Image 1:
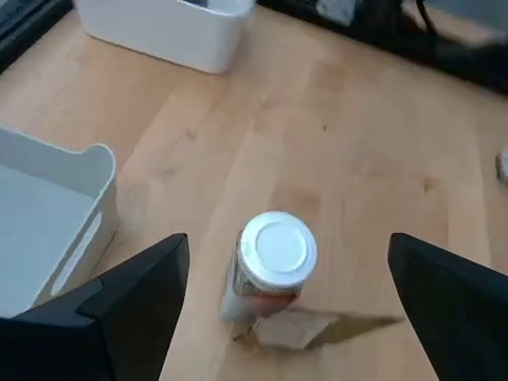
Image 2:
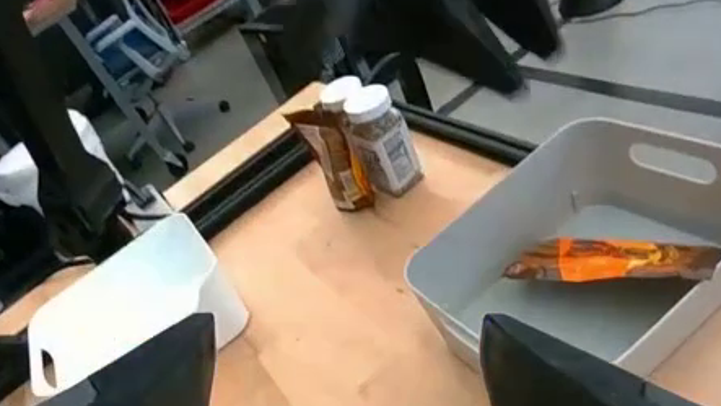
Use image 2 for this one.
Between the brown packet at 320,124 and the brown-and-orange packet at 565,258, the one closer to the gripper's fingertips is the brown-and-orange packet.
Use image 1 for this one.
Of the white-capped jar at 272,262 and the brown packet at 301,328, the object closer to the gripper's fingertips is the white-capped jar.
